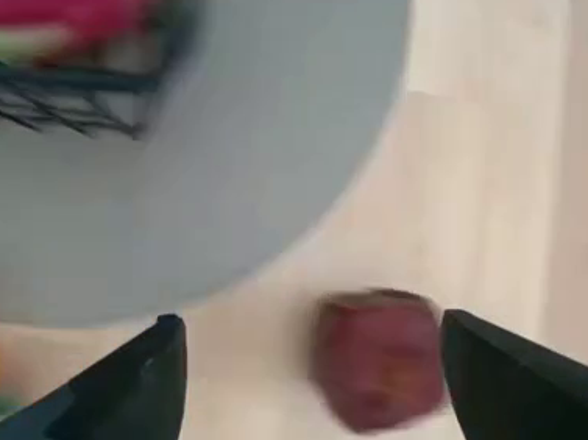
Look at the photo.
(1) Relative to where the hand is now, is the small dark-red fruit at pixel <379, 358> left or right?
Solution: right
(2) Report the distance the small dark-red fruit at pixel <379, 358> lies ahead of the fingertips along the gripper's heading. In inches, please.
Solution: 3.0 in
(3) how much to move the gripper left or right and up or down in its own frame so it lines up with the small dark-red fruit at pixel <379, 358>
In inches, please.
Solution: right 1.5 in, down 2.0 in
